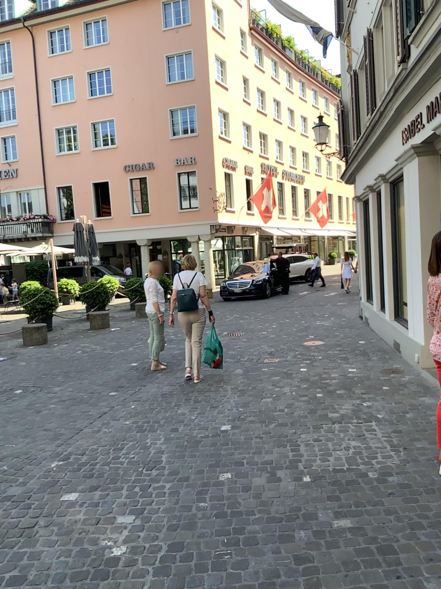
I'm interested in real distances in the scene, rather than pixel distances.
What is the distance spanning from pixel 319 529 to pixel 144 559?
97cm

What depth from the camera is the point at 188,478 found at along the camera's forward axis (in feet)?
11.6

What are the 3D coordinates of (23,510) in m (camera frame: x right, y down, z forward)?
(-1.30, 1.43, 3.22)

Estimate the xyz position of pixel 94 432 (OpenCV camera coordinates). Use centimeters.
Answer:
(-120, 132, 464)

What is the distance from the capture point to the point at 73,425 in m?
4.88

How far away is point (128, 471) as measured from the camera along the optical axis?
3.72 meters

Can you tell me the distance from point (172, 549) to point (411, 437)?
220 centimetres

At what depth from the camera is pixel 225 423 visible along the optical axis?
4.61 meters

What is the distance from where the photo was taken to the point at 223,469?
3617 mm

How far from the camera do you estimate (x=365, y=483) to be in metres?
3.22

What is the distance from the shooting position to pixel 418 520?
2.74m

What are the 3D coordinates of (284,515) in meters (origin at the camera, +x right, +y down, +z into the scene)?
(0.38, 1.32, 2.91)

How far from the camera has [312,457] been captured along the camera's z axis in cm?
368

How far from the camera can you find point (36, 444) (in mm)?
4430
